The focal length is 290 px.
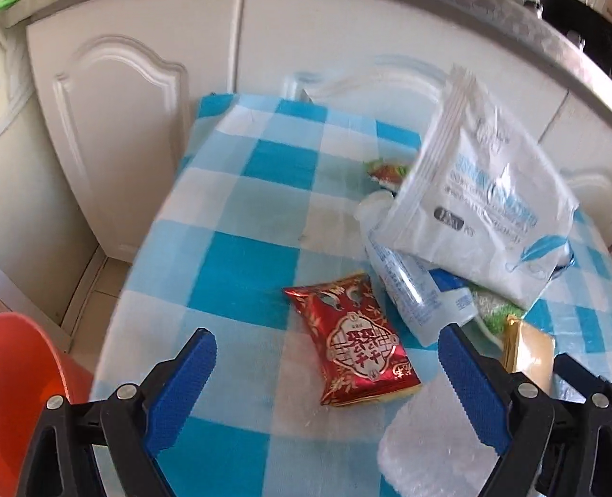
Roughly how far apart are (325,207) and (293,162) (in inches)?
2.17

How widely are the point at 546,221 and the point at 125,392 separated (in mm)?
212

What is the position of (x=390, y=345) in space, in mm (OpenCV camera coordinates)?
(43, 50, 140)

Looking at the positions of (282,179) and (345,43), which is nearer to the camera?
(282,179)

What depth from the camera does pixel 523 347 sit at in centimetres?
14.0

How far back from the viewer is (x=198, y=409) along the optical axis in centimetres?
11.8

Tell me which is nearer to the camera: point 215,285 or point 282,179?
point 215,285

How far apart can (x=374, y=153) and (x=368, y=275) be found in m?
0.146

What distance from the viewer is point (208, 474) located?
3.92 inches

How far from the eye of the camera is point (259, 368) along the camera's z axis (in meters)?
0.137

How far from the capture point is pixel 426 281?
0.139 metres

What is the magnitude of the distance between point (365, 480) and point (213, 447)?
7.5cm

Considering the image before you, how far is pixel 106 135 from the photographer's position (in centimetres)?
37.2

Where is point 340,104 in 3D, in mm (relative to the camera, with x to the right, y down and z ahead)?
(38, -170, 315)

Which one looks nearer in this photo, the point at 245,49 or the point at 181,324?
the point at 181,324

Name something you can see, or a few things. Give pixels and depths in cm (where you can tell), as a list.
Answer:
- orange bin [1,405]
- white foam net [432,457]
- red foil snack packet [354,349]: 13.2 cm
- blue-checked tablecloth [235,271]: 16.8 cm
- clear bottle [407,280]

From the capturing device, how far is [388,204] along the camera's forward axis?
0.168 metres

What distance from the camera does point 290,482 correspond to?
0.104 meters
